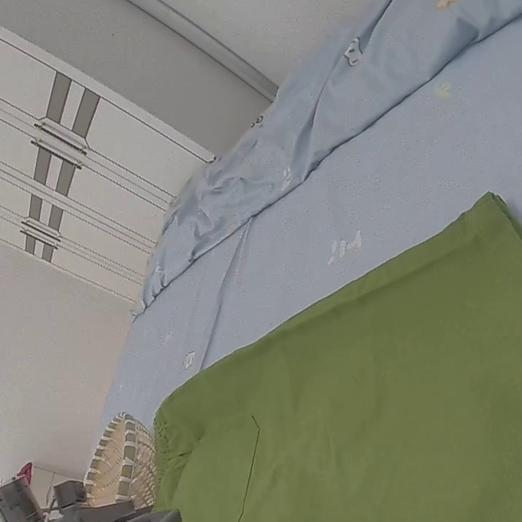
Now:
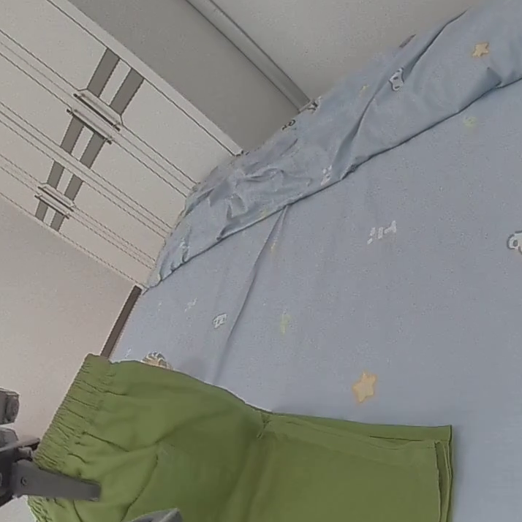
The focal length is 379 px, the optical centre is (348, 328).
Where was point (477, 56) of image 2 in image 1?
[444, 6]
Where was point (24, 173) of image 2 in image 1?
[5, 210]
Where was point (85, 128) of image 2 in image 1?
[53, 157]
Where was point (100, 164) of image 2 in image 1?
[76, 191]
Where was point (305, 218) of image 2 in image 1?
[267, 233]
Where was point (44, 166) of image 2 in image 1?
[23, 200]
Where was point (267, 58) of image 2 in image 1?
[232, 54]
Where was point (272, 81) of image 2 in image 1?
[241, 77]
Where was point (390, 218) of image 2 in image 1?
[353, 229]
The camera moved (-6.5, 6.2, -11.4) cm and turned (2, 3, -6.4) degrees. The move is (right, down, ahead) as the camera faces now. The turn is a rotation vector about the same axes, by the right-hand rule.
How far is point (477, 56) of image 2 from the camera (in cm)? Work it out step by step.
Same point in image 1: (444, 6)
Lens distortion: too large to triangulate
Estimated depth ≈ 52.8 cm
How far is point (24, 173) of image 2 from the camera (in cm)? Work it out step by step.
Same point in image 1: (5, 210)
Lens distortion: too large to triangulate
Estimated depth ≈ 162.8 cm
